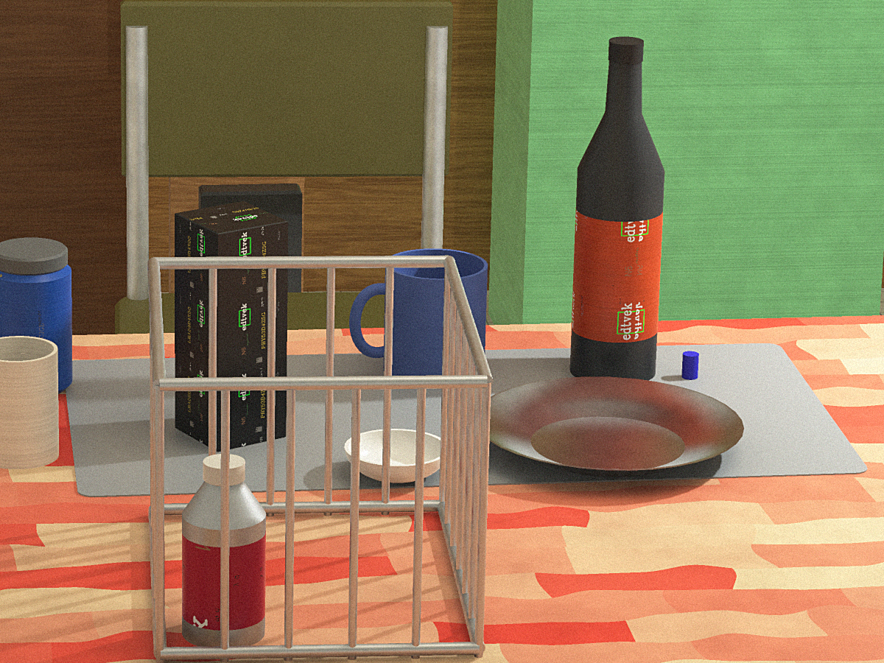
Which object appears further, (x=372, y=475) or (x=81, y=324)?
(x=81, y=324)

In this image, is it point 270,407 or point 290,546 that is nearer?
point 290,546

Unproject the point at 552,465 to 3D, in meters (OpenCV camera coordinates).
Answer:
(0.090, 0.109, 2.822)

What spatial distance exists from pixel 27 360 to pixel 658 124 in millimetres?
2791

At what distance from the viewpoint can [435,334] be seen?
3005 millimetres

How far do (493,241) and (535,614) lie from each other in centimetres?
328.4

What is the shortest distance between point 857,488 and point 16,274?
72.9 centimetres

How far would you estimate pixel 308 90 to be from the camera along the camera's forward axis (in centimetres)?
441.4

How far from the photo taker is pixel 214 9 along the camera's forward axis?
4.369 m

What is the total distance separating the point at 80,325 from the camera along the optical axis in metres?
5.173

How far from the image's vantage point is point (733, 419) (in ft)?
9.506

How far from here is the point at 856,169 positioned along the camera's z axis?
5547 mm

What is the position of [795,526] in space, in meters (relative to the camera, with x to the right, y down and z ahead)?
(0.279, 0.154, 2.736)

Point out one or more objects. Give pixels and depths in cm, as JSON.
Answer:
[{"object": "cap", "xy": [690, 365], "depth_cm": 305.0}, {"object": "mug", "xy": [28, 402], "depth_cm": 279.8}]

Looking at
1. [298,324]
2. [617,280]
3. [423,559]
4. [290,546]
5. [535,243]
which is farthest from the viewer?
[535,243]

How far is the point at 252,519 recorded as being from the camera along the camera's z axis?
8.093 feet

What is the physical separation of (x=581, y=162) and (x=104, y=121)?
2.167 meters

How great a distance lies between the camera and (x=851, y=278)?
220.75 inches
